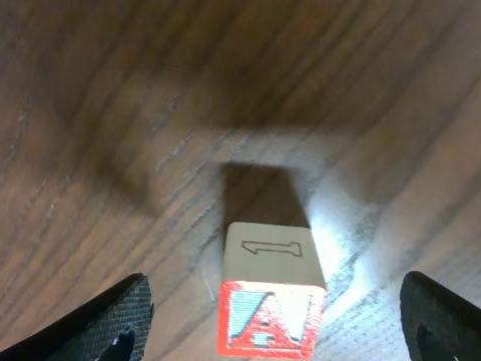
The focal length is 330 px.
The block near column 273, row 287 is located 8 millimeters from the end effector's fingertips.
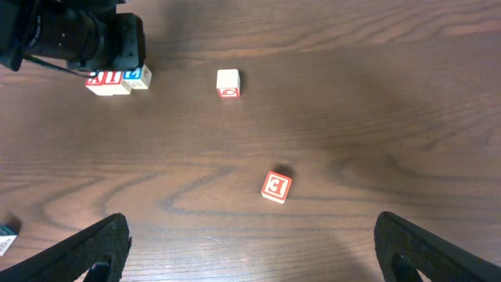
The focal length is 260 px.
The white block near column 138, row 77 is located 357 millimeters from the end effector's fingertips.
